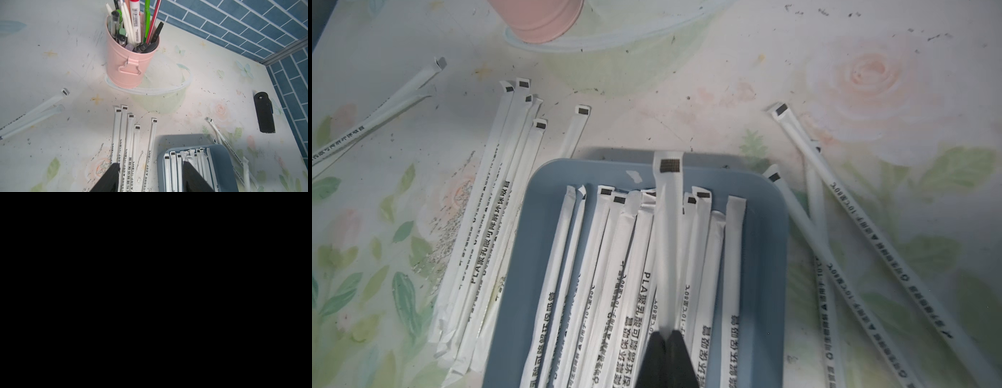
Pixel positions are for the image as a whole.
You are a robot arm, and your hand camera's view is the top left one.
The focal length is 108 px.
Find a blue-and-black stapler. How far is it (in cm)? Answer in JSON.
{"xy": [263, 112], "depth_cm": 42.6}
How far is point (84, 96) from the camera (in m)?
0.232
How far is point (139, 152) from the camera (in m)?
0.235
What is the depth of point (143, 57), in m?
0.182
